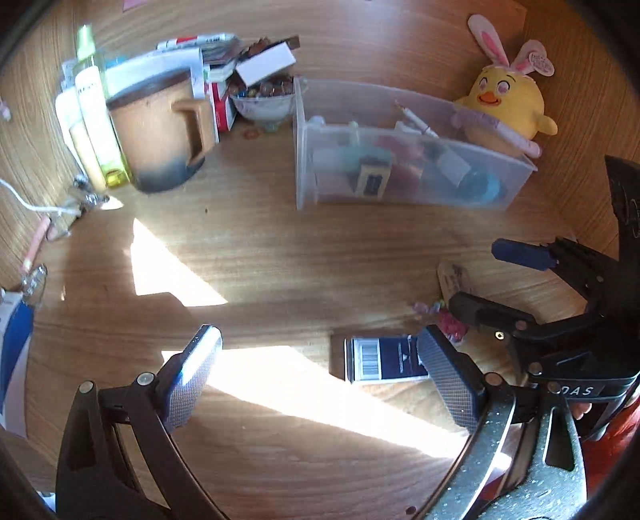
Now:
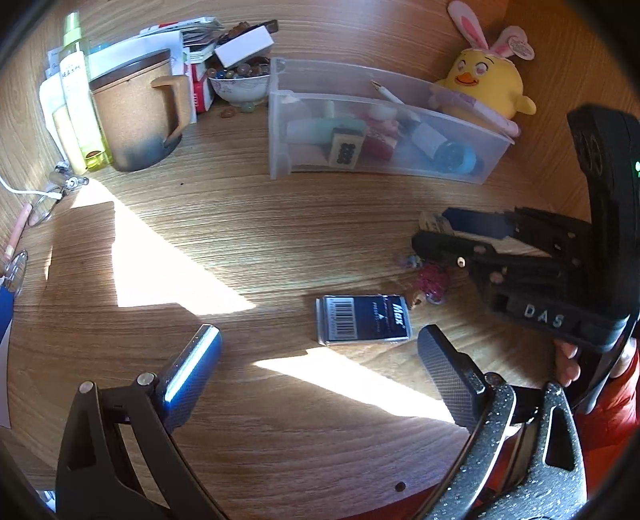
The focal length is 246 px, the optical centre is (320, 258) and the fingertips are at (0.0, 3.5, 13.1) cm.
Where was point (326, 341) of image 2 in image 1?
[352, 381]
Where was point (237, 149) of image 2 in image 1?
[261, 174]
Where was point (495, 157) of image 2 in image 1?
[518, 184]
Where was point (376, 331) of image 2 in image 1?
[399, 370]
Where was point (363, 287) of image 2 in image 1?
[388, 326]
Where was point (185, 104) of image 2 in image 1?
[208, 128]
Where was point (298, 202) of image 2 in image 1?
[325, 236]
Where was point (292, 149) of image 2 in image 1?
[319, 180]
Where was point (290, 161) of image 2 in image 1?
[317, 192]
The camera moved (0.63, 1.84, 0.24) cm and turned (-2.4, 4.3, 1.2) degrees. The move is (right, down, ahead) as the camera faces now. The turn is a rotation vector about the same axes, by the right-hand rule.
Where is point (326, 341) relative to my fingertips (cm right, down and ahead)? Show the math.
Match in image 1: (352, 381)
Lens distortion: too large to triangulate
Depth by eye: about 12.3 cm
Right of the camera: about 0.3 cm
Down from the camera: about 4.4 cm
Offset = (right, down, depth) - fingertips = (0.3, 4.4, 12.3) - (0.0, 3.5, 13.1) = (0.3, 0.9, -0.8) cm
Between the fingers? yes
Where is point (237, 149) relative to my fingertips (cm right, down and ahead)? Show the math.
Match in image 1: (261, 174)
Lens distortion: too large to triangulate
Depth by eye: about 22.4 cm
Right of the camera: about -8.5 cm
Down from the camera: about -11.2 cm
Offset = (right, down, depth) - fingertips = (-8.5, -11.2, 22.4) - (0.0, 3.5, 13.1) = (-8.5, -14.7, 9.3) cm
Between the fingers? no
